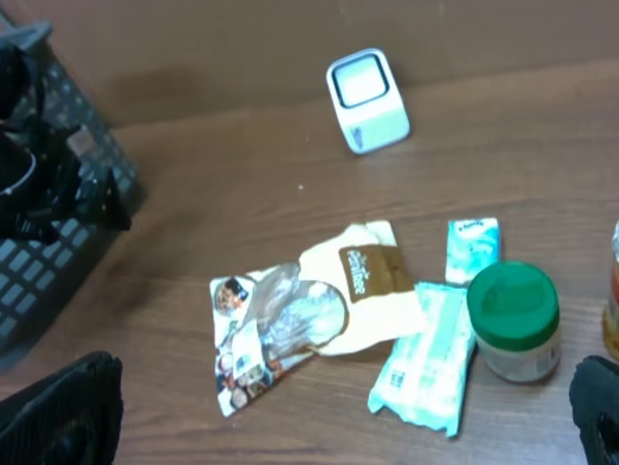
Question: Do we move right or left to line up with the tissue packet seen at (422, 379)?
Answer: Right!

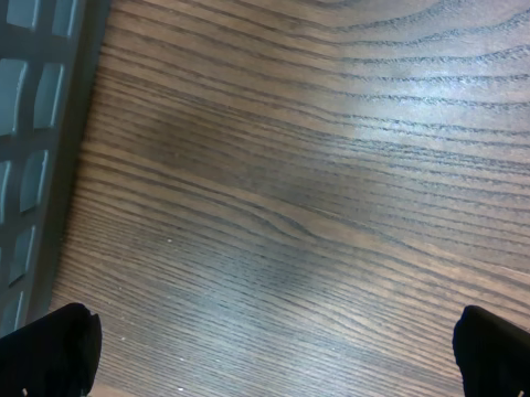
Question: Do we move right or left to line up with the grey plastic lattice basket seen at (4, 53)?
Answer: Left!

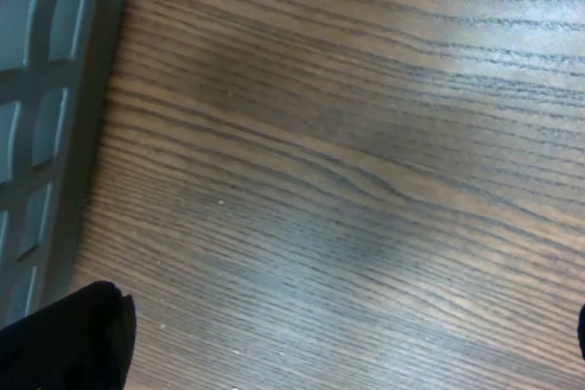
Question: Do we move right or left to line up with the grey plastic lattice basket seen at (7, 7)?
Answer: Left!

